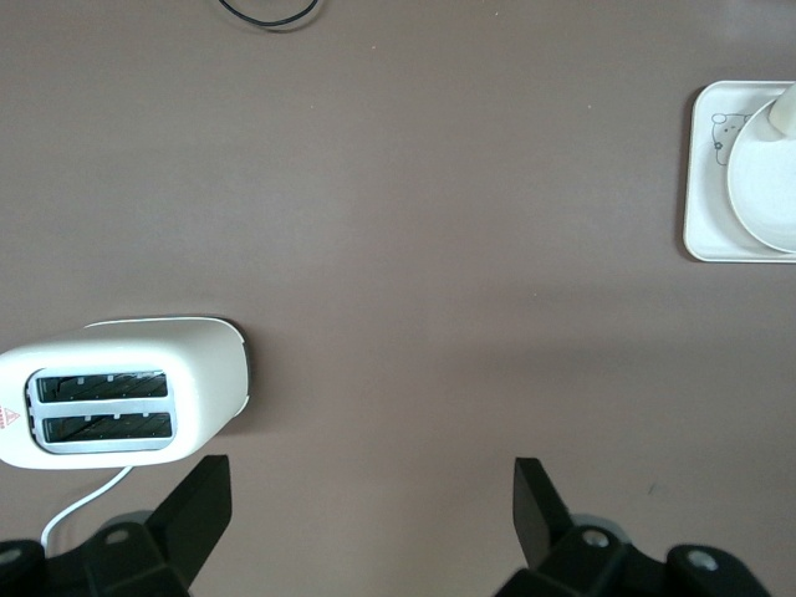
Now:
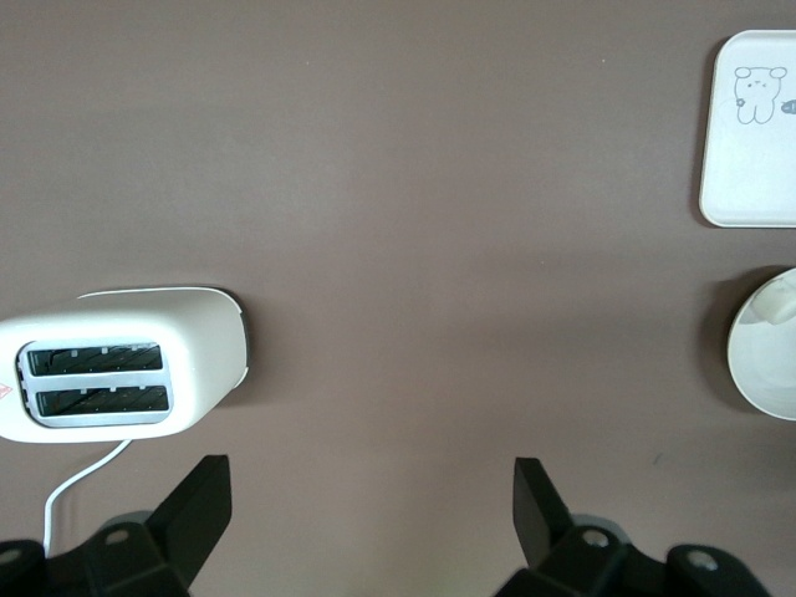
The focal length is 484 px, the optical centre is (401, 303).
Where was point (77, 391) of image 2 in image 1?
[82, 417]
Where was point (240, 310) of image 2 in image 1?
[243, 339]
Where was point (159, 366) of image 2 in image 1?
[164, 393]
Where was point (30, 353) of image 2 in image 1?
[39, 380]
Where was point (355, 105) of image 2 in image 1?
[356, 145]
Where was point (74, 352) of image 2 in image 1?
[80, 379]
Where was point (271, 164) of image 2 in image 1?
[276, 200]
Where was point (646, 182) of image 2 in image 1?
[632, 219]
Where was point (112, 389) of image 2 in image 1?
[116, 416]
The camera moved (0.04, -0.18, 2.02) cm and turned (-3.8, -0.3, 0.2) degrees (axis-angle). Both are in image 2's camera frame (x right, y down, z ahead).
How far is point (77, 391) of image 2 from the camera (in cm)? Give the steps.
Match in image 1: (82, 417)
Lens distortion: small
Without the rotation = (82, 417) rotated by (3.8, 0.3, -0.2) degrees = (90, 384)
Disparity in x = 90 - 77 = 13 px
Pixels from centre = 90 - 401 = -311 px
Depth = (focal length * move right - pixels from centre * move ahead) / disparity = (484 * 0.04 - (-311) * 2.02) / 13 = (19.36 - (-628.22)) / 13 = 647.58 / 13 = 49.8 cm
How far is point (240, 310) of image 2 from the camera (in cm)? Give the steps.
Match in image 1: (243, 339)
Lens distortion: small
Without the rotation = (243, 339) rotated by (3.8, 0.3, -0.2) degrees = (246, 307)
Disparity in x = 246 - 240 = 6 px, too small to triangulate
Estimated depth: about 60.3 cm
